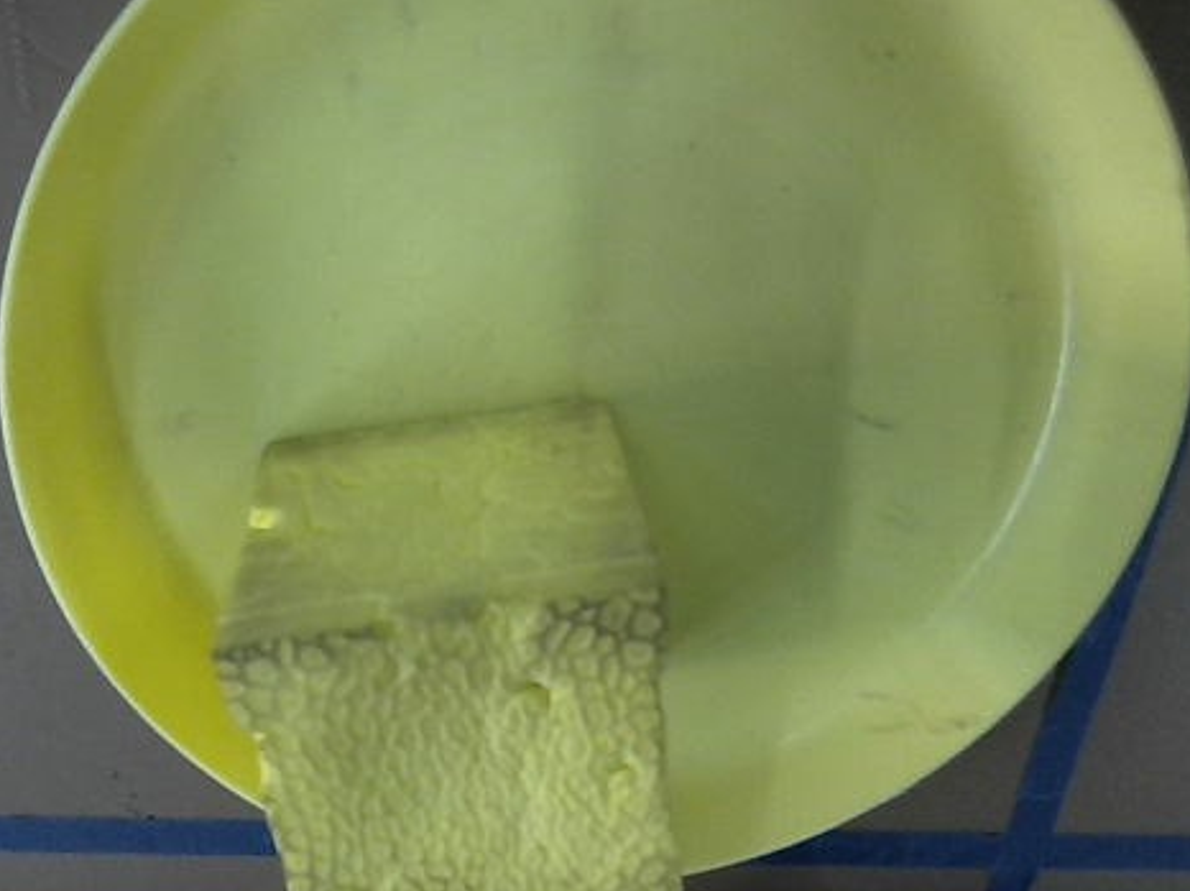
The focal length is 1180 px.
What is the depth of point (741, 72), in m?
0.177
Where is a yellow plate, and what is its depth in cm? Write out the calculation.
Location: (815, 192)
Endpoints: (3, 390), (1186, 390)
Apparent size = 1186 − 3 = 1183 px
Physical size ≈ 18.4 cm
Distance from the camera = focal length × physical size ÷ apparent size = 1180 × 18.4 ÷ 1183 = 18.4 cm
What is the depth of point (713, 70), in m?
0.176
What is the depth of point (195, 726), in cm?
21.2
